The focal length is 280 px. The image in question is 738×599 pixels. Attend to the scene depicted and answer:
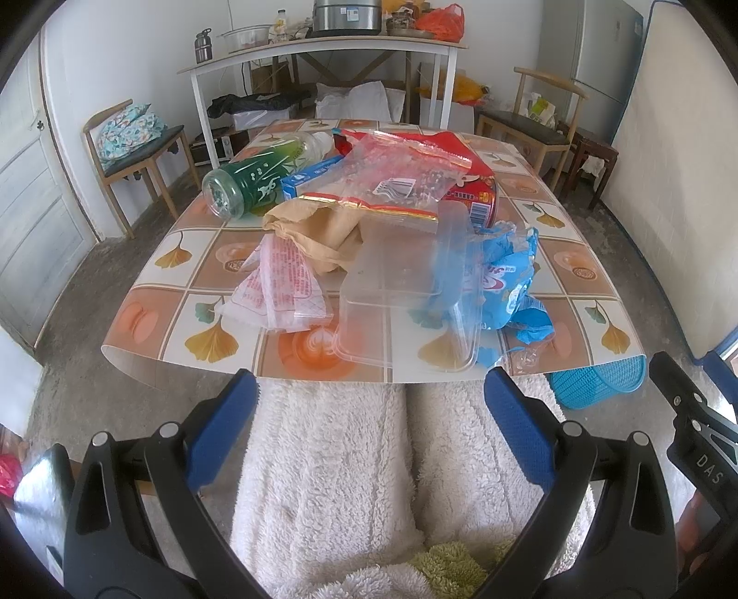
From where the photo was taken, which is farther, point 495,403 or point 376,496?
point 376,496

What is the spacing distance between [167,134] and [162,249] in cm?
126.2

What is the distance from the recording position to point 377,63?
1441mm

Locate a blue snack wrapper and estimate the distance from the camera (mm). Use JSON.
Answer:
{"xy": [502, 281], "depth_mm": 195}

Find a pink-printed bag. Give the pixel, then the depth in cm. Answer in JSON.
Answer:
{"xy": [281, 286], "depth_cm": 21.1}

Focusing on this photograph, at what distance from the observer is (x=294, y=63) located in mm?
1583

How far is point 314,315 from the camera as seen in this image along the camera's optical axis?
203 mm

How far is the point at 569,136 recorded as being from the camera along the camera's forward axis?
1.015 meters

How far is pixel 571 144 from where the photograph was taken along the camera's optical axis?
1114mm

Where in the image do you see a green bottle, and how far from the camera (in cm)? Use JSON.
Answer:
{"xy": [249, 182], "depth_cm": 29.6}

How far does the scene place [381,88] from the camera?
4.319 ft

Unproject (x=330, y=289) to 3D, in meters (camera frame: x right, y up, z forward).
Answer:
(-0.036, 0.006, 0.254)

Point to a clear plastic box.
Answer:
(406, 300)

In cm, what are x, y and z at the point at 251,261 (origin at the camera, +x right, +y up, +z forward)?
(-12.2, 3.5, 27.2)

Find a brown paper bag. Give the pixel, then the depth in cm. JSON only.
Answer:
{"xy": [314, 226], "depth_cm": 24.2}

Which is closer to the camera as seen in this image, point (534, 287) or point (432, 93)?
point (534, 287)

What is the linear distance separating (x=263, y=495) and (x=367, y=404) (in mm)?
109

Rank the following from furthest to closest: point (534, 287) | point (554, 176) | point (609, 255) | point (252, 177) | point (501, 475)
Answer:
point (554, 176) > point (609, 255) > point (252, 177) > point (534, 287) > point (501, 475)

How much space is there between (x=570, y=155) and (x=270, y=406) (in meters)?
1.862

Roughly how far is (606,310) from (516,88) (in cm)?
245.6

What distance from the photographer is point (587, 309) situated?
24.1 centimetres

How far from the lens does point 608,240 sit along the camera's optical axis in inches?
46.06

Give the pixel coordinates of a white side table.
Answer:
(346,45)
